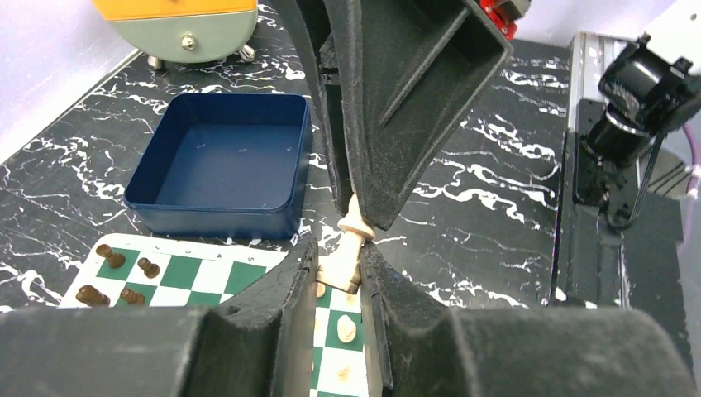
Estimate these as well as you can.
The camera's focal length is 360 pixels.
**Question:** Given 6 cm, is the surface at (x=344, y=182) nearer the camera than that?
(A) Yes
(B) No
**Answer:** (B)

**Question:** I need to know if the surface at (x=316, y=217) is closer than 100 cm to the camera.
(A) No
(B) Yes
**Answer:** (B)

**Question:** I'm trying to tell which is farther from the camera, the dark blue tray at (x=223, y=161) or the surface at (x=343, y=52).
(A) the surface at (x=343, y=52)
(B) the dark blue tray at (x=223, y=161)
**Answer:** (B)

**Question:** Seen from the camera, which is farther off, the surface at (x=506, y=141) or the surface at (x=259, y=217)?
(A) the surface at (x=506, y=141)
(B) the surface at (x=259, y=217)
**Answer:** (A)

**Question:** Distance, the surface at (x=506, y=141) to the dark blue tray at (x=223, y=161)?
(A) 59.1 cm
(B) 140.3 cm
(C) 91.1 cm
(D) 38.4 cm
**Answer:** (D)

